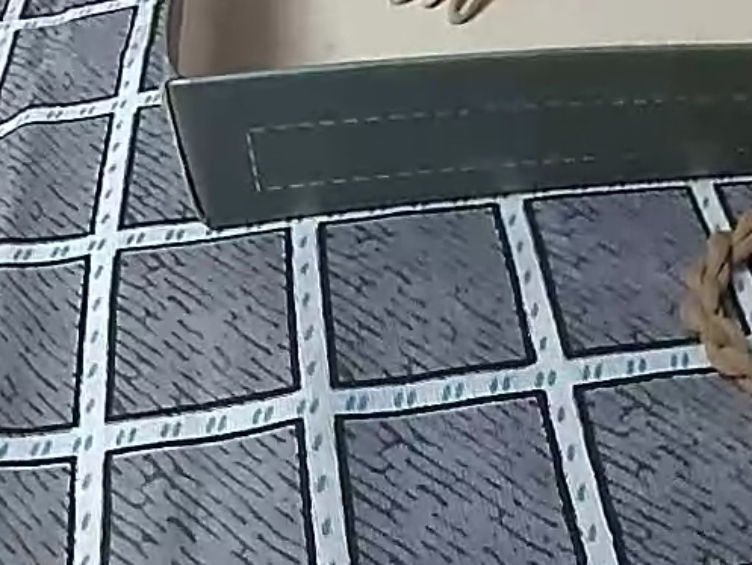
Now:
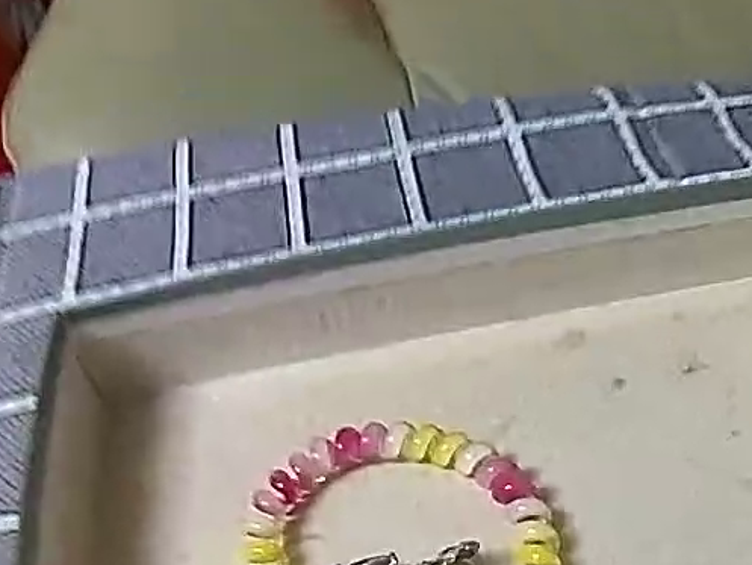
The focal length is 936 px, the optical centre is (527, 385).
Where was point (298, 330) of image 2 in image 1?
out of view
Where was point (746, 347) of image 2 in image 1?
out of view
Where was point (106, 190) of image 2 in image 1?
out of view
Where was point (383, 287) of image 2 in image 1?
out of view
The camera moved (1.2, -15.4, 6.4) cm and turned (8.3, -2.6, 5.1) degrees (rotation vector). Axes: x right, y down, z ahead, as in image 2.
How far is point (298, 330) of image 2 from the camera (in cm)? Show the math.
In image 1: out of view, so can't triangulate
Depth ≈ 23.8 cm
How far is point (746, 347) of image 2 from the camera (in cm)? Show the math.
In image 1: out of view, so can't triangulate
Depth ≈ 24.6 cm
